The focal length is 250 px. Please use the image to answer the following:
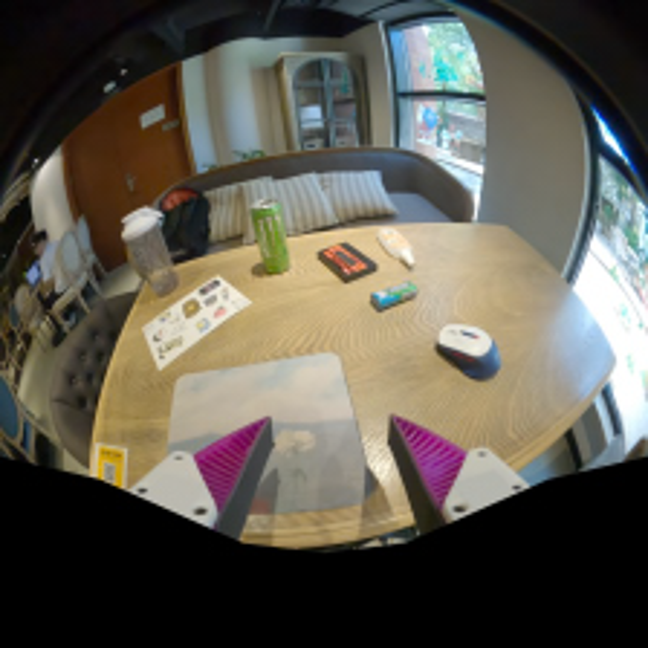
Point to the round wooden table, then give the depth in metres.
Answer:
(348,305), 0.430 metres

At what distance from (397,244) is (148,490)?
1.862 feet

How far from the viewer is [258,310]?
0.440m

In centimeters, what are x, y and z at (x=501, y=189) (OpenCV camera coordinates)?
(96.7, -72.9, 96.4)

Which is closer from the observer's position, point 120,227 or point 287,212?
point 287,212

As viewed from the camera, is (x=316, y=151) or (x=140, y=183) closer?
(x=316, y=151)

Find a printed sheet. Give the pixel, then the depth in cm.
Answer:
(192, 316), 44.7 cm

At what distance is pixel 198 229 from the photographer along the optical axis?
3.620 feet

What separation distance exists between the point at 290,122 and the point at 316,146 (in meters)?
0.377

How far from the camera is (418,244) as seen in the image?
564 mm

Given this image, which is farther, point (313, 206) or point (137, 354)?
point (313, 206)

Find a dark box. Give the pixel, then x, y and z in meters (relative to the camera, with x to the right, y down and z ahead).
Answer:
(348,261), at (0.048, -0.123, 0.498)

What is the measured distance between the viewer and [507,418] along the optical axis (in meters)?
0.255

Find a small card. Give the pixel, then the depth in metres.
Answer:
(394, 293), 0.412 metres

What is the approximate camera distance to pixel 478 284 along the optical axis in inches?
17.63

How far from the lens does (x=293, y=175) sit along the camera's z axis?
1297 mm

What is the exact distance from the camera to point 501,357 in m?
0.324

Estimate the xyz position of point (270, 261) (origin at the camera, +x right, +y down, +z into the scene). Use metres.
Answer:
(-0.109, -0.124, 0.492)

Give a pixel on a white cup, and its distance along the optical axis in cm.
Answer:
[148, 241], 41.3 cm

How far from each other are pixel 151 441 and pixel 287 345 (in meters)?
0.263

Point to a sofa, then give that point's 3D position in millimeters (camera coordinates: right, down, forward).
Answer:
[325,163], at (6, -937, 1273)

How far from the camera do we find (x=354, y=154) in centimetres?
125.1

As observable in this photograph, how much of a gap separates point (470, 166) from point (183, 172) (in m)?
2.869
